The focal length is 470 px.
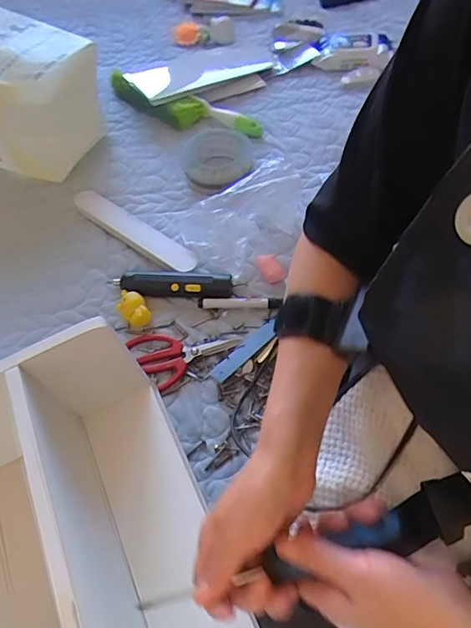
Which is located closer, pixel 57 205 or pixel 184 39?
pixel 57 205

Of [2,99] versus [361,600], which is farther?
[2,99]

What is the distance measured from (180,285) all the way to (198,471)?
0.25m

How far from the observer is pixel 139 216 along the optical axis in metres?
0.77

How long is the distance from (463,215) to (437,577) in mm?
213

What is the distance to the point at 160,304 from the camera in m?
0.68

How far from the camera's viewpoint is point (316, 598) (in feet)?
1.00

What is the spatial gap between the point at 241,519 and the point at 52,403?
22.7 centimetres

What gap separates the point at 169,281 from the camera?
2.223ft

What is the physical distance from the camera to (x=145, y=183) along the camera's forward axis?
2.680 feet

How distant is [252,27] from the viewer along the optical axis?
1.05m

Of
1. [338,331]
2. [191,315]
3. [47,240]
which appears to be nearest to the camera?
[338,331]

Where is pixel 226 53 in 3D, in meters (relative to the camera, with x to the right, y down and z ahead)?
(-0.019, -0.560, 1.015)

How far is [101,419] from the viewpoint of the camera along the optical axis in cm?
49.9

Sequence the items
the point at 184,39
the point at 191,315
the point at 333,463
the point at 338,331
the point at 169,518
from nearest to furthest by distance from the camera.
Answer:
1. the point at 338,331
2. the point at 333,463
3. the point at 169,518
4. the point at 191,315
5. the point at 184,39

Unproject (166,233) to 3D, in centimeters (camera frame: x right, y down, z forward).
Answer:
(-10.9, -12.8, 74.8)

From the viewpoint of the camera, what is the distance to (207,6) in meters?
1.09

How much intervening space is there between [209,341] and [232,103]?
0.54m

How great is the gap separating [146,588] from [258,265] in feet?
1.37

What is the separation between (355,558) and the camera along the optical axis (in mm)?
296

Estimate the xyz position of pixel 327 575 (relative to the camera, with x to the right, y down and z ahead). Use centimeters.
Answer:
(5.9, 16.7, 30.1)

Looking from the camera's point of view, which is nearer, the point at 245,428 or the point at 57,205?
the point at 245,428

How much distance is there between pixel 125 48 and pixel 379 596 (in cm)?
111.4
